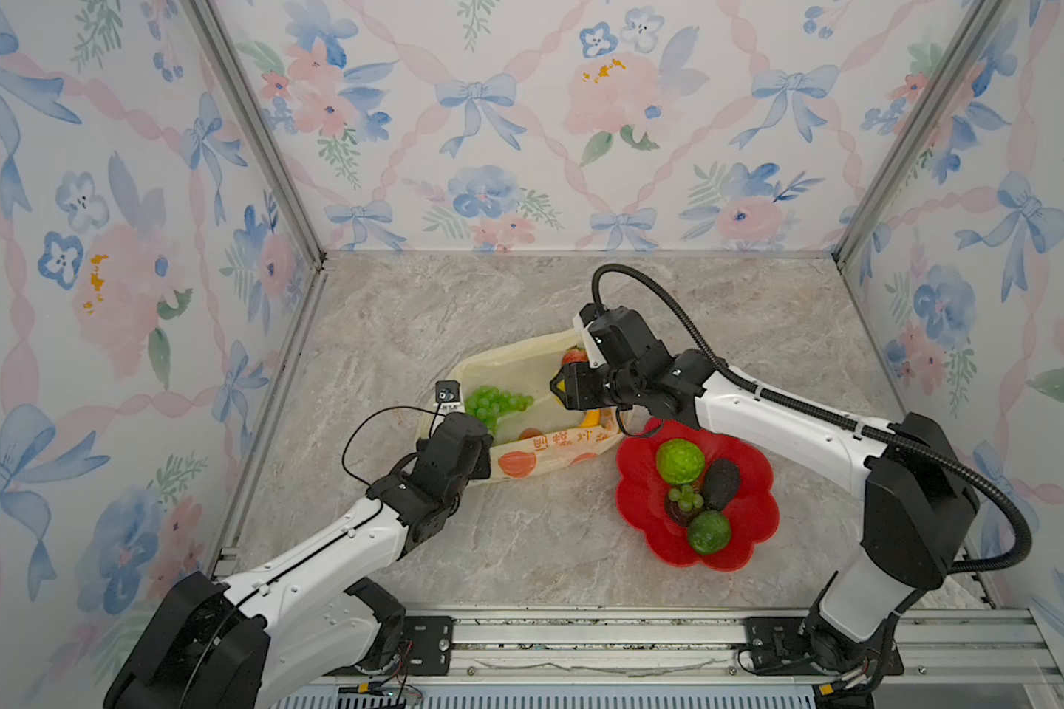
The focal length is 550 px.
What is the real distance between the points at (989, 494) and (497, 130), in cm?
89.2
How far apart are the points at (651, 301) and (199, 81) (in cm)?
88.8
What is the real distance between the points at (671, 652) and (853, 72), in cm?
96.3
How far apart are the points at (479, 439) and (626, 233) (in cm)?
70.4
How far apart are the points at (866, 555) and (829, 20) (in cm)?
80.3
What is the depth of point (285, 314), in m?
1.16
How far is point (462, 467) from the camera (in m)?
0.67
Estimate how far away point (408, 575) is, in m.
0.82
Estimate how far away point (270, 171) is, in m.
1.05
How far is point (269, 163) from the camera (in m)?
1.04
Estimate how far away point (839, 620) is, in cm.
63.1
